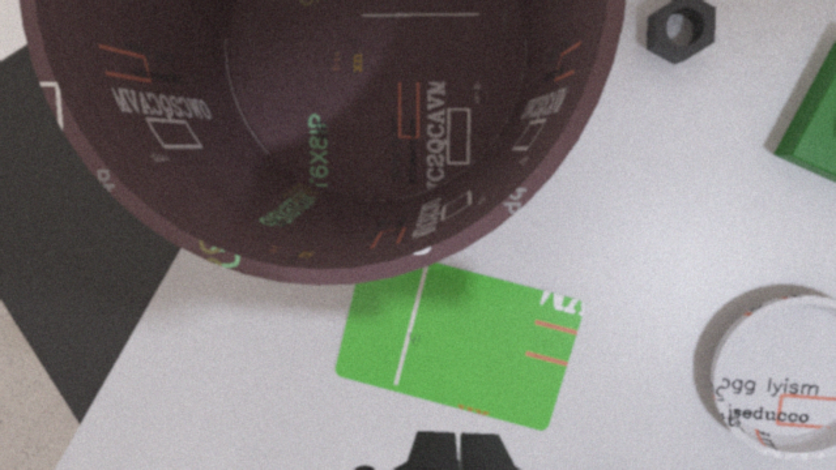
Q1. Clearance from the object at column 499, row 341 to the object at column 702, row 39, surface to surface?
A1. 0.090 m

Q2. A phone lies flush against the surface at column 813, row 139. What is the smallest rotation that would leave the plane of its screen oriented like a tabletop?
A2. 0°

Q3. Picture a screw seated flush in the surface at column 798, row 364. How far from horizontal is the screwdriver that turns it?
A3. 90°

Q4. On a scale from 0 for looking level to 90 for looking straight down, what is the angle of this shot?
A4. 81°

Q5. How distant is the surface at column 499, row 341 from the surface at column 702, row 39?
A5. 0.126 m

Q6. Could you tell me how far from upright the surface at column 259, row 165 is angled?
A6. 7°

